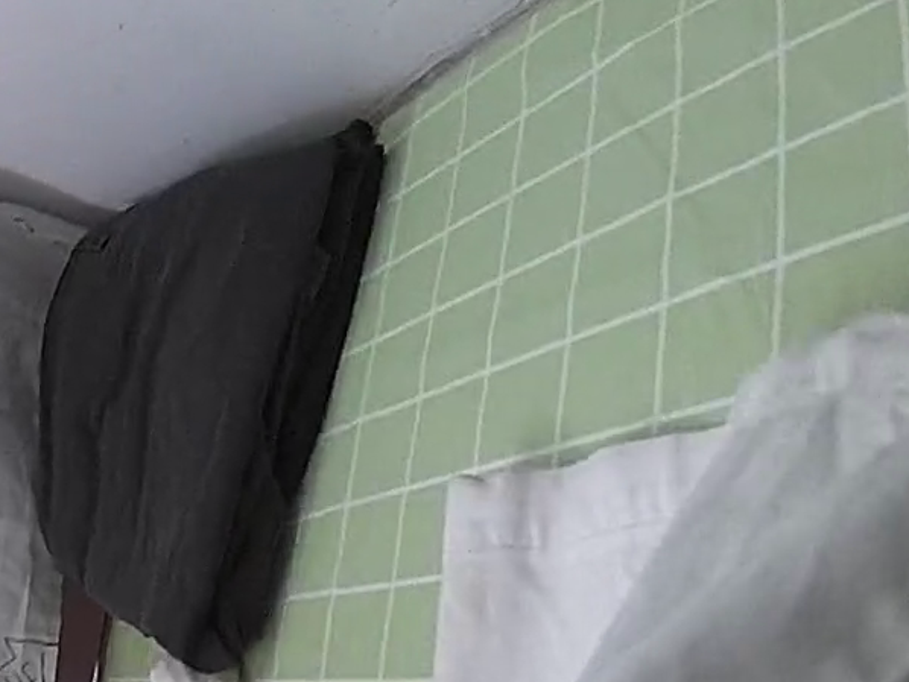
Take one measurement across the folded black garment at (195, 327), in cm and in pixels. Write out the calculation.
True span ≈ 25.1 cm
Edges: (120, 621), (240, 156)
Apparent span = √((240 - 120)² + (621 - 156)²) = 480 px
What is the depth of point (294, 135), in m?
0.591
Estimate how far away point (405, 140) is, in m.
0.526
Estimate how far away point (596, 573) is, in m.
0.326
